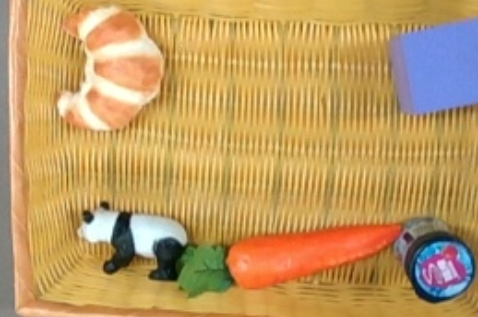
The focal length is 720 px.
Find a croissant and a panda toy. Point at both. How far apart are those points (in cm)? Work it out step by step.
Croissant: at (126, 67), depth ≈ 55.4 cm
Panda toy: at (152, 236), depth ≈ 58.3 cm
Gap across the image ≈ 13.5 cm
Depth gap = 58.3 − 55.4 = 2.9 cm
Total distance = √(gap across the image² + depth gap²) = √(13.5² + 2.9²) = 13.8 cm
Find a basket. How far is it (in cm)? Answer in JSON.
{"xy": [274, 129], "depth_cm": 59.8}
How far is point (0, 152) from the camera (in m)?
0.618
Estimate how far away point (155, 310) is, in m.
0.570
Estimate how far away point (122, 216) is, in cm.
59.2
